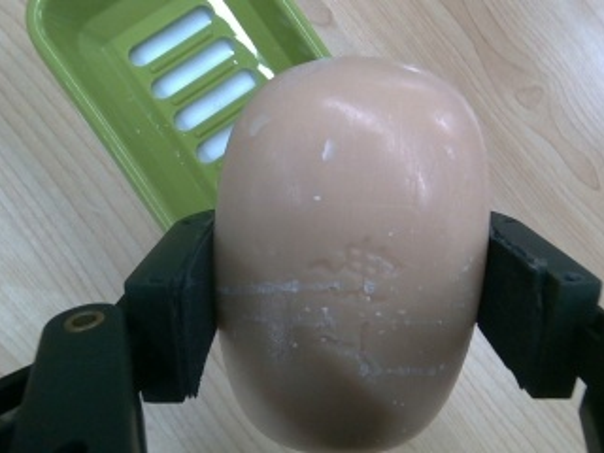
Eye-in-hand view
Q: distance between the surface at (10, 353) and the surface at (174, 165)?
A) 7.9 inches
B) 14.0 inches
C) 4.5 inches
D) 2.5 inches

C)

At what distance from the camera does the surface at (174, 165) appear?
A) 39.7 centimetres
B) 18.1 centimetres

B)

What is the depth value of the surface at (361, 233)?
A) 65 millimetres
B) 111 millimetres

A)

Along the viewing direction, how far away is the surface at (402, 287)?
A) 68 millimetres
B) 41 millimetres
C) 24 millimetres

A)

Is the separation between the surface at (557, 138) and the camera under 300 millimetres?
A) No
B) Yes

B)

